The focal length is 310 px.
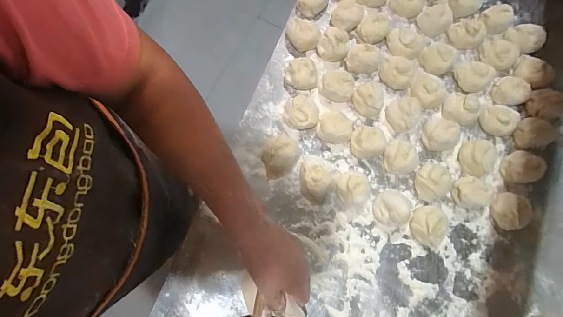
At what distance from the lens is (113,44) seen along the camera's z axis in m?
0.25

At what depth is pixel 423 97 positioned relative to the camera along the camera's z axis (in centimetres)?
50.8

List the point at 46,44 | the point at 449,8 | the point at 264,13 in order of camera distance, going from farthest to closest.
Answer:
the point at 264,13
the point at 449,8
the point at 46,44

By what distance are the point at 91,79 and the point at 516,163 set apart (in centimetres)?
55.5

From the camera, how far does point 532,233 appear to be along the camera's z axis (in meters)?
0.47

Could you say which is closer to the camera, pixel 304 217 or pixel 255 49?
pixel 304 217

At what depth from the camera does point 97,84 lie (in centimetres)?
25.1

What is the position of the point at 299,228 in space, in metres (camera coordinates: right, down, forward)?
(0.027, 0.107, 0.475)

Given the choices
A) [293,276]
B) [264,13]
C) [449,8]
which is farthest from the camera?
[264,13]

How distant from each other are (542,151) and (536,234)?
0.13 metres

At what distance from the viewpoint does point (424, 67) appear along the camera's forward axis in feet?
1.75

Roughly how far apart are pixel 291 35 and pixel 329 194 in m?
0.27

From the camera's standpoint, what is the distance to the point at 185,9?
4.602ft

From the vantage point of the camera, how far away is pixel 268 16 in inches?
52.05

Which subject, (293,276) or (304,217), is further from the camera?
(304,217)

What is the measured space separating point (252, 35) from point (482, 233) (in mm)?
1216

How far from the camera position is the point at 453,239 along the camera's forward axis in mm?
472

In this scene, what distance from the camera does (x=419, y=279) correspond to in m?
0.46

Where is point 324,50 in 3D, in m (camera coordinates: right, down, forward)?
(0.072, -0.183, 0.526)

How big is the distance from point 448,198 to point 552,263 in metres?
0.17

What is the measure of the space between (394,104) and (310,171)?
18.3 cm

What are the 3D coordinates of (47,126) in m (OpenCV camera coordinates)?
(-0.152, -0.021, 0.201)

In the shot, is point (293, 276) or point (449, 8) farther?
point (449, 8)
